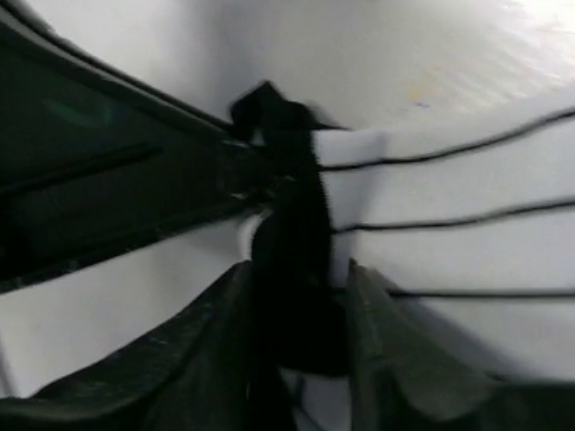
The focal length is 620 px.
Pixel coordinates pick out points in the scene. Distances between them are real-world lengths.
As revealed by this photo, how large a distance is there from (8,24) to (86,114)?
2.7 centimetres

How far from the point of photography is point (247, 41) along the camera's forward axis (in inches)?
7.90

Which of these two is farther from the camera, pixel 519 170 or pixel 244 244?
pixel 244 244

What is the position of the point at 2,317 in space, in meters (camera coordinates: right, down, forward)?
(-0.167, 0.060, 0.370)

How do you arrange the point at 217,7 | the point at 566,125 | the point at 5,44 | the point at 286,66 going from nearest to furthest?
1. the point at 566,125
2. the point at 5,44
3. the point at 286,66
4. the point at 217,7

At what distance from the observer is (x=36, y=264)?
0.157 meters

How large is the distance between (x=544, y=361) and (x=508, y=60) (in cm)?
6.4

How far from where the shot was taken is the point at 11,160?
15.7cm

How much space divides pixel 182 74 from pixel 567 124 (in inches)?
5.87

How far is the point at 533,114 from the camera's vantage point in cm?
12.6

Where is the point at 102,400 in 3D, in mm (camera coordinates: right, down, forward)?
(-21, 21, 70)

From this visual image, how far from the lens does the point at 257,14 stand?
0.197 m

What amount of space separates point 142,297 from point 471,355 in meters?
0.148

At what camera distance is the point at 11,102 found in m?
0.155

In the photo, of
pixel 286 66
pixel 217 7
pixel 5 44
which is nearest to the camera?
pixel 5 44

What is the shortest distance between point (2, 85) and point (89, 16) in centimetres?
15.6

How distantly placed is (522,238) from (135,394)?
0.286ft

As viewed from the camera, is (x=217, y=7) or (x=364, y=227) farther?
(x=217, y=7)

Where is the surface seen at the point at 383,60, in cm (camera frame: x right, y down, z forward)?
(2.5, -4.0, 15.7)

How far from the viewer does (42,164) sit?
158mm

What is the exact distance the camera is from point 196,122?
0.526ft

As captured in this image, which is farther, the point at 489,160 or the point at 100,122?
the point at 100,122

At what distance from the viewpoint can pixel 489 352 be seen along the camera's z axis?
0.433 ft
